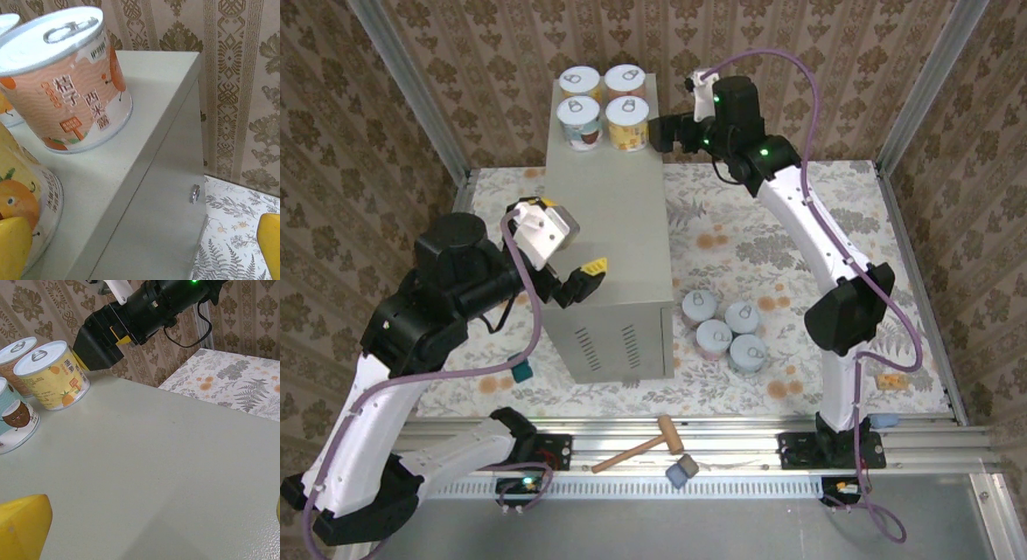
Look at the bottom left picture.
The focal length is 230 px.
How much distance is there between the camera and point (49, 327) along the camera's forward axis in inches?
22.94

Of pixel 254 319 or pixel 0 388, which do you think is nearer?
pixel 0 388

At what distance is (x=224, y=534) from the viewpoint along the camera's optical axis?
0.460 feet

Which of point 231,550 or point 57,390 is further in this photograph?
point 57,390

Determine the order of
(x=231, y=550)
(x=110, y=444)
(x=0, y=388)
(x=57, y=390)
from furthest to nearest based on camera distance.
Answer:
(x=57, y=390) > (x=0, y=388) > (x=110, y=444) > (x=231, y=550)

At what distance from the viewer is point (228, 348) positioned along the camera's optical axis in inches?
36.96

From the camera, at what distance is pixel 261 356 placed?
33.34 inches

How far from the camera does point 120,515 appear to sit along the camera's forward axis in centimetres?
17.7

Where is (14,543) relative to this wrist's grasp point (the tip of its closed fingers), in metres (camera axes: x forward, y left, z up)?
(-0.017, 0.050, -0.005)

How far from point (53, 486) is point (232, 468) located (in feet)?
0.543

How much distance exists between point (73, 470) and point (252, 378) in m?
0.692

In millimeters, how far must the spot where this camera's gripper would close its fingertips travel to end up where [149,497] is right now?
89

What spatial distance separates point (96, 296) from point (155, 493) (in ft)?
2.019

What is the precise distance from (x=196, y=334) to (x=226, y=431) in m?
0.863

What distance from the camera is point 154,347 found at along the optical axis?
2.706 ft

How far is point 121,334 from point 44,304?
0.369 m

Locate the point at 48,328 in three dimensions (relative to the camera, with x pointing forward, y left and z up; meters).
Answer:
(0.582, 0.226, 0.227)

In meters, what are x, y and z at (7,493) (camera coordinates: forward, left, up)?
(0.239, 0.133, -0.074)

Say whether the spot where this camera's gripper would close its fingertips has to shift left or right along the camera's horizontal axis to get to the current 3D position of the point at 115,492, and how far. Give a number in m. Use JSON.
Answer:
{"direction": "left", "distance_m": 0.030}

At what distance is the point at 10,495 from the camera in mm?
236

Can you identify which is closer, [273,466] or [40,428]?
[273,466]

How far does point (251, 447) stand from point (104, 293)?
28.2 centimetres

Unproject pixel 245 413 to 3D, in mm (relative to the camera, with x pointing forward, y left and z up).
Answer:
(199, -97, 6)

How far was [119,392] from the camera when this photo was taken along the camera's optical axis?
0.972ft

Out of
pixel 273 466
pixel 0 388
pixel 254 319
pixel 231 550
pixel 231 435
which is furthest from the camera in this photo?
pixel 254 319

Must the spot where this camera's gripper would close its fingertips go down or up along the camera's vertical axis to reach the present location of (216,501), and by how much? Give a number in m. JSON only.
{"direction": "down", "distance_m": 0.023}

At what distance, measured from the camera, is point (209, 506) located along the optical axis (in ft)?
0.512
